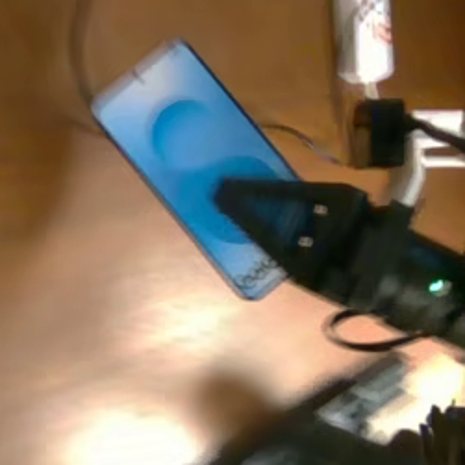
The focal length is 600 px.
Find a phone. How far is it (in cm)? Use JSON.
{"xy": [175, 121], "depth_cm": 36.7}
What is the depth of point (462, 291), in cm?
34.4
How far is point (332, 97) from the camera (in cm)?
64.6
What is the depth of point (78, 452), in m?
0.49
